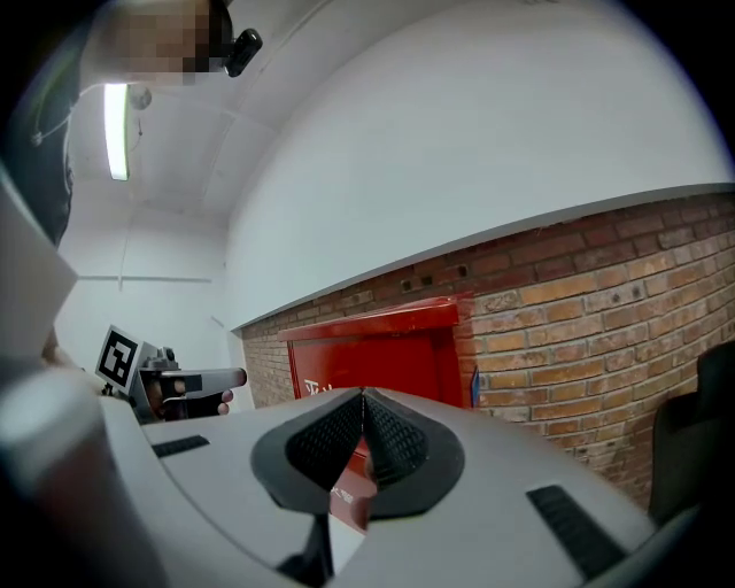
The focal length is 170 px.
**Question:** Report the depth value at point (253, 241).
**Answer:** 1331 mm

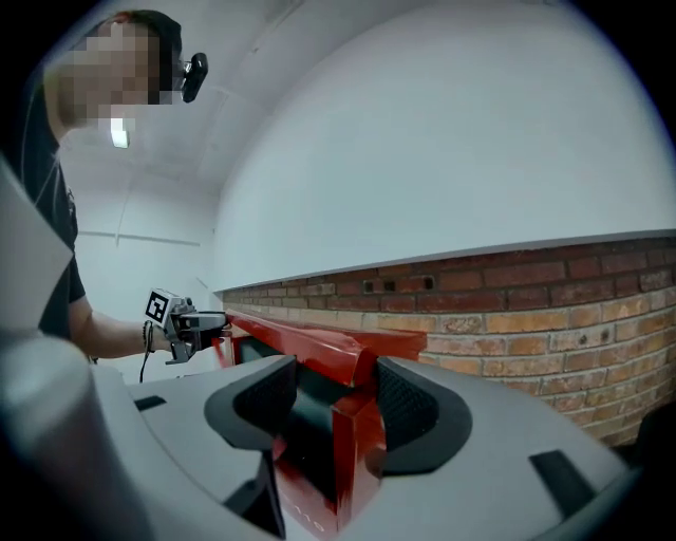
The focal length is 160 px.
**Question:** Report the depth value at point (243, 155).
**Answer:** 1537 mm

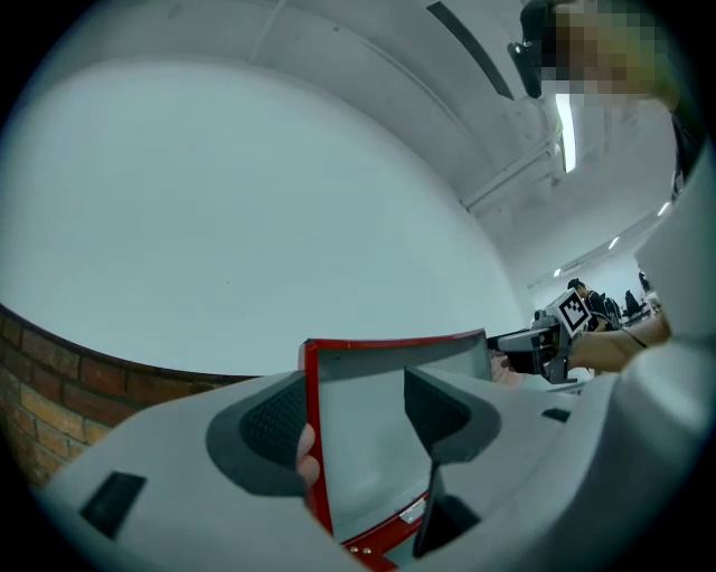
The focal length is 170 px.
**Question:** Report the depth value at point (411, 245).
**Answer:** 484 mm

